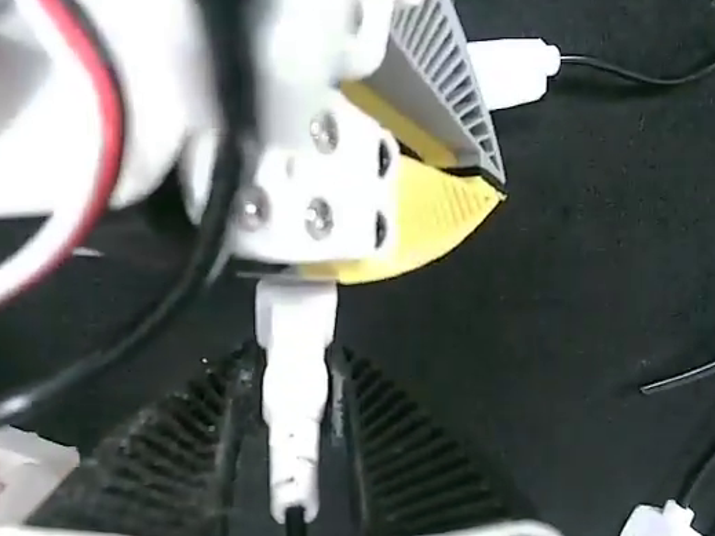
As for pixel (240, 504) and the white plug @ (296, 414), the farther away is pixel (240, 504).
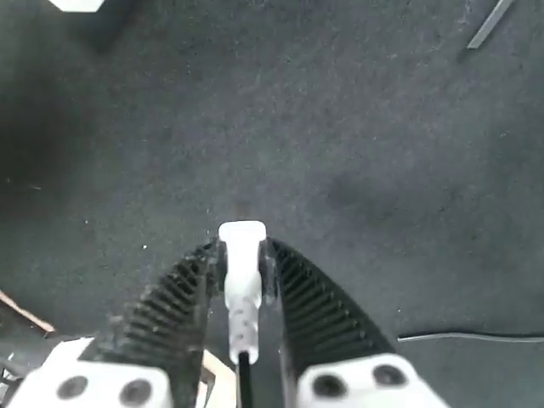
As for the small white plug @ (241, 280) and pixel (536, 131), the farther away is pixel (536, 131).
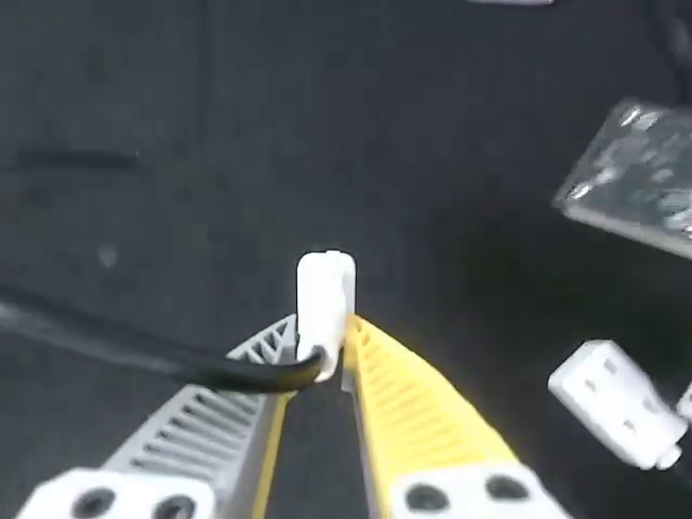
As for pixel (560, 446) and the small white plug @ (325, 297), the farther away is pixel (560, 446).
